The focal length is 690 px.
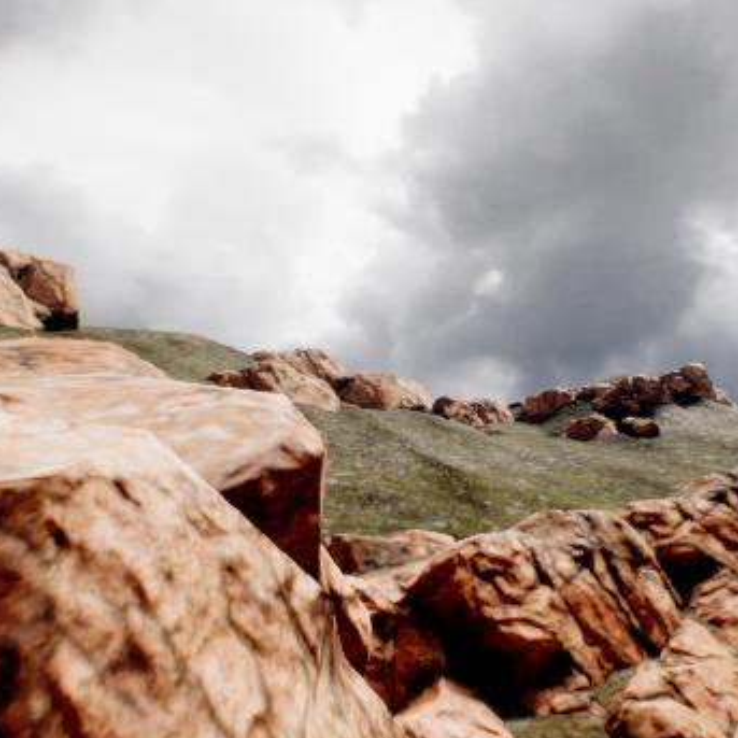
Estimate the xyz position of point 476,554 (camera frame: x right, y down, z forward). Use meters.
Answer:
(5.33, 9.12, 32.45)

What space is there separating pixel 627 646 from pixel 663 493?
3493 cm

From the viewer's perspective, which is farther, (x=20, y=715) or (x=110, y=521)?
(x=110, y=521)

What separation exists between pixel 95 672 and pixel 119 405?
10405 mm

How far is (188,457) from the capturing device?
14.3 m

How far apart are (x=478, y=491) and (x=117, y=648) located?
184ft

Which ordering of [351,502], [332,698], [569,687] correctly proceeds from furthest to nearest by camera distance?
1. [351,502]
2. [569,687]
3. [332,698]

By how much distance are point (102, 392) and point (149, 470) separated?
28.8 ft

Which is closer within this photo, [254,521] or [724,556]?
[254,521]

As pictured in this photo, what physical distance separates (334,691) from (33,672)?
5675mm

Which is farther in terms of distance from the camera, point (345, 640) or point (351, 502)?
point (351, 502)

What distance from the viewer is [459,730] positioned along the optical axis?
985 inches

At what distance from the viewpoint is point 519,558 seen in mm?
33059

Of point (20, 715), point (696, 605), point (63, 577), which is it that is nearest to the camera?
point (20, 715)

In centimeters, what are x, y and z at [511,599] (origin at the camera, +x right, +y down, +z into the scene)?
(684, 1109, 3146)

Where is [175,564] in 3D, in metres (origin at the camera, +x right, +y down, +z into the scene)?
(-2.30, 2.45, 8.71)

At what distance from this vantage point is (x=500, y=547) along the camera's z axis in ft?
110

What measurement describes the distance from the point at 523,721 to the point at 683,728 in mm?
6358

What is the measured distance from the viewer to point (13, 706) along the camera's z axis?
21.8 ft

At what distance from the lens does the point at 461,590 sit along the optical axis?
103 ft

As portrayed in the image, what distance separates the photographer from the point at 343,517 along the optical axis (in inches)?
2209

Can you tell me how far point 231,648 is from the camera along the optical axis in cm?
861

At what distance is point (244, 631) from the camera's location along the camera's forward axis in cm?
902
